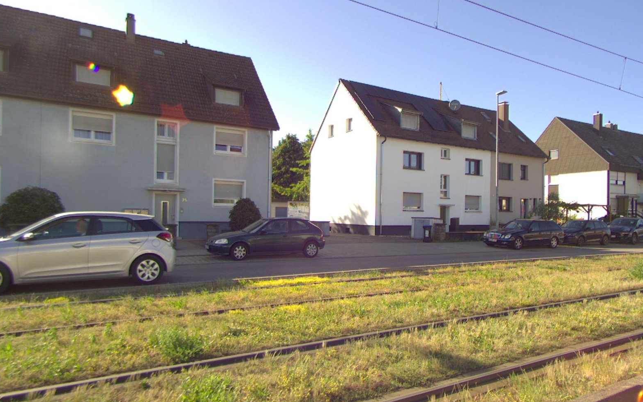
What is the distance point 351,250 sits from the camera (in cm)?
1692

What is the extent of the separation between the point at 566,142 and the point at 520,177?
589 inches

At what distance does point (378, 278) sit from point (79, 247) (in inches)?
241

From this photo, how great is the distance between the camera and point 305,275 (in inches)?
359

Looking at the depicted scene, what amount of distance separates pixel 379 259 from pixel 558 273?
5.73 m

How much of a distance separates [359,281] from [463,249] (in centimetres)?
1122

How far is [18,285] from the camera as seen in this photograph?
737 centimetres

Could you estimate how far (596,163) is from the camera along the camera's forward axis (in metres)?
42.2

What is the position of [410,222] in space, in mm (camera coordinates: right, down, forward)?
(5368, 1238, 24406)

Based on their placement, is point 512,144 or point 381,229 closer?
point 381,229

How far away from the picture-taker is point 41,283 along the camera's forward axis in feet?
24.3

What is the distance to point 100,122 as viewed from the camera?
19925mm

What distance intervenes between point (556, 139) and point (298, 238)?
43.1 meters

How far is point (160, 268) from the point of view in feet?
27.7

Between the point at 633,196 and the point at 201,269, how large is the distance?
169 feet

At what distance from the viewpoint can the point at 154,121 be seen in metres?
20.9

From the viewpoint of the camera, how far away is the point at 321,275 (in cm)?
934

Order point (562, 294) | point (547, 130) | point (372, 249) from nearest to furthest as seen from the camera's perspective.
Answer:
point (562, 294), point (372, 249), point (547, 130)

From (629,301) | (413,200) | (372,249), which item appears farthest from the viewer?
(413,200)

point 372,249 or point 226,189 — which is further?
point 226,189

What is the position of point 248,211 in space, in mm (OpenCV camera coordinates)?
(-3558, 476, 19858)

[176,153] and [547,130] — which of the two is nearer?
[176,153]

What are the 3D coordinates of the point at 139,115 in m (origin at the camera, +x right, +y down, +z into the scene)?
(-9.12, -4.11, 20.47)
